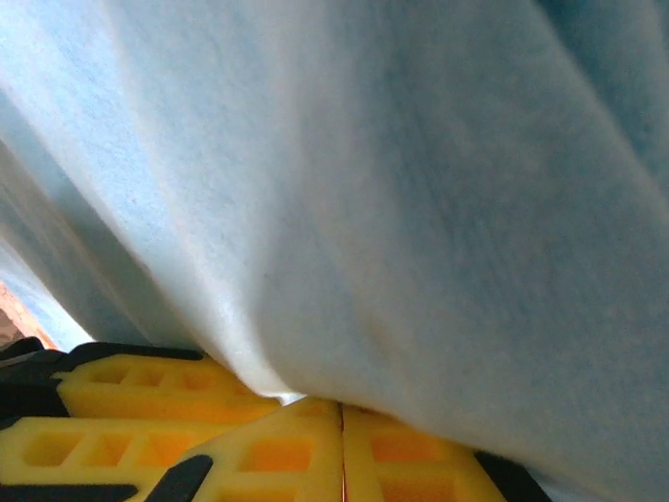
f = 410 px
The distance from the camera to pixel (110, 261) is 127 mm.
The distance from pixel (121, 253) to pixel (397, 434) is 99 mm.
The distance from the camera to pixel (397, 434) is 71 mm.
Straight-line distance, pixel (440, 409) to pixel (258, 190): 51 mm.
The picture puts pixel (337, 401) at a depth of 85 mm.
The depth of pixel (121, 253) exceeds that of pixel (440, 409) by 54 mm.
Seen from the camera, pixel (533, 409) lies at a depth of 66 mm.
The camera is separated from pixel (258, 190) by 76 mm.
